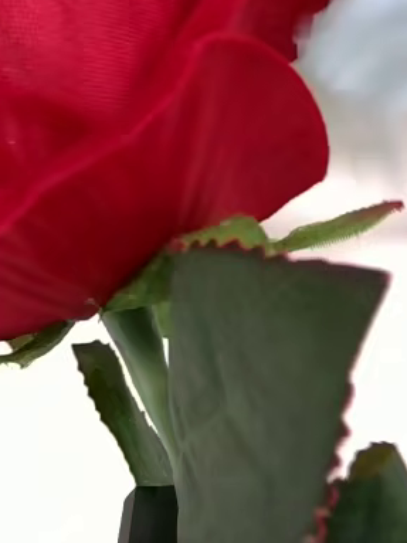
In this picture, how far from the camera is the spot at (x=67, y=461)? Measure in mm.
189 millimetres
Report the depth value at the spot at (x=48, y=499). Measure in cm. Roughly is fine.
19 centimetres
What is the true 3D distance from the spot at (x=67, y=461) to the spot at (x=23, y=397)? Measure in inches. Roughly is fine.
1 inch
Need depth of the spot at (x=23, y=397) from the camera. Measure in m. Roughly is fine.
0.19 metres
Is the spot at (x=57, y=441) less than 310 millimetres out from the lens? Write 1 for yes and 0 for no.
1
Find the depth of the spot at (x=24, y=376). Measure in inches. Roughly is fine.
7 inches
